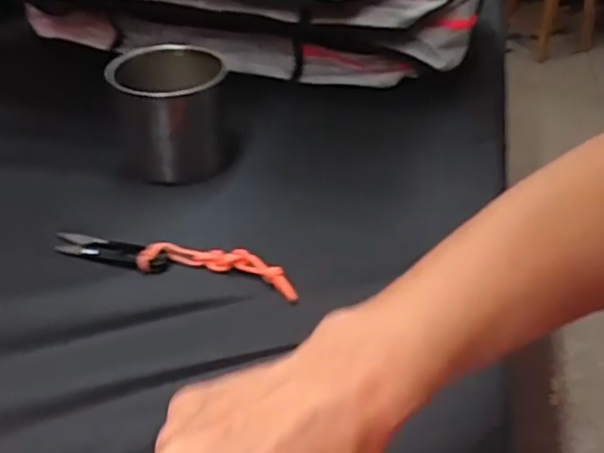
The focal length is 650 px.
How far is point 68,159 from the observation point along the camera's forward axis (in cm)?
63.0

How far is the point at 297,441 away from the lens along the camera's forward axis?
24.9 centimetres

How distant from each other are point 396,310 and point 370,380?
0.127 ft

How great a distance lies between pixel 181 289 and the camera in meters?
0.478

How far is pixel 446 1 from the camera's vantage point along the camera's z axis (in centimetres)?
61.5

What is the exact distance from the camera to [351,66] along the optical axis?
2.369 feet

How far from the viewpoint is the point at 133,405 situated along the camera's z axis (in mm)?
397

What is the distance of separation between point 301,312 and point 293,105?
316 mm

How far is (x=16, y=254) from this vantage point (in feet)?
1.618

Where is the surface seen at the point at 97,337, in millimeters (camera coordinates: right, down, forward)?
(-137, 74, 441)

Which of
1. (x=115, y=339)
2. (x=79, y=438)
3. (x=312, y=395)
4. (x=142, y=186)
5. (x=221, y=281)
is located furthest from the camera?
(x=142, y=186)

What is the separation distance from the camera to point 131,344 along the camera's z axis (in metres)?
0.435

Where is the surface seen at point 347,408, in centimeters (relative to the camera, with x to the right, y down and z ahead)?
(1.8, 7.1, 25.8)

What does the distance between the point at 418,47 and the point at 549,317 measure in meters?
0.429

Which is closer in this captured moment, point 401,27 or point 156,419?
point 156,419

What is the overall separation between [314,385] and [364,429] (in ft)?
0.085

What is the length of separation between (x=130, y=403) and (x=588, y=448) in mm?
1091

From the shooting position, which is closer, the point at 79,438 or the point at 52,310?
the point at 79,438

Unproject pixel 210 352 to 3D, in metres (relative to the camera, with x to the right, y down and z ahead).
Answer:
(-0.060, 0.082, 0.431)

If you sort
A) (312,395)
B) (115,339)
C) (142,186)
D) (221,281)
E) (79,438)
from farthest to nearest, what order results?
(142,186) → (221,281) → (115,339) → (79,438) → (312,395)

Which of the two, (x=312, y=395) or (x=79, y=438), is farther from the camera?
(x=79, y=438)

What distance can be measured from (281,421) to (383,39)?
1.569ft

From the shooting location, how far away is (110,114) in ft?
2.037
